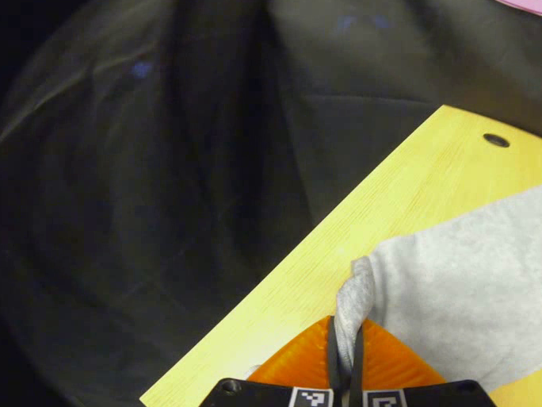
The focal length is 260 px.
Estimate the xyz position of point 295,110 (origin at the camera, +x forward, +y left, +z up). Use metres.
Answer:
(0.621, -0.051, 0.273)

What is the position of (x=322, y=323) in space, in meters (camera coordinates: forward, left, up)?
(0.123, -0.024, -0.075)

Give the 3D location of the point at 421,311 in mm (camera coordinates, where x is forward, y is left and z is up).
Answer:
(135, -97, -85)

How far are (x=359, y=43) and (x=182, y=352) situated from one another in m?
0.902

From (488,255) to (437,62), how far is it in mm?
490

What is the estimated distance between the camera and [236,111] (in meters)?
0.462

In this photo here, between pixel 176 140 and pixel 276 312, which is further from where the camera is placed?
pixel 176 140

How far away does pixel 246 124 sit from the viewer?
0.511m

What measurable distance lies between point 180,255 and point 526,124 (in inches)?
30.29

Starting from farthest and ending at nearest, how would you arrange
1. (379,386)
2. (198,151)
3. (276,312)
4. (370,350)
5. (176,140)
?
(198,151) > (176,140) > (276,312) > (370,350) > (379,386)

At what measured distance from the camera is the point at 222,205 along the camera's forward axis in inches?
20.18

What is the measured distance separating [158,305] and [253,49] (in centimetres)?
59.7

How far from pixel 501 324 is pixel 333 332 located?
4.90 inches

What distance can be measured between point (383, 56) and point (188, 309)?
0.747 metres

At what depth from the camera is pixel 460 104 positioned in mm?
407

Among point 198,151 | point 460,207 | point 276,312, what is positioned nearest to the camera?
point 276,312

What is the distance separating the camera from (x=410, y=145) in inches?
12.47

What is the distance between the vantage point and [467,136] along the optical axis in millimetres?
307

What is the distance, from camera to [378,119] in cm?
53.6

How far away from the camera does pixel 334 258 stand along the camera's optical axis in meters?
0.202

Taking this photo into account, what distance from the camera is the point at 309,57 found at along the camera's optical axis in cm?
49.9

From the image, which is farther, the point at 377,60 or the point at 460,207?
the point at 377,60

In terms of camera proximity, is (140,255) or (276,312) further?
(140,255)
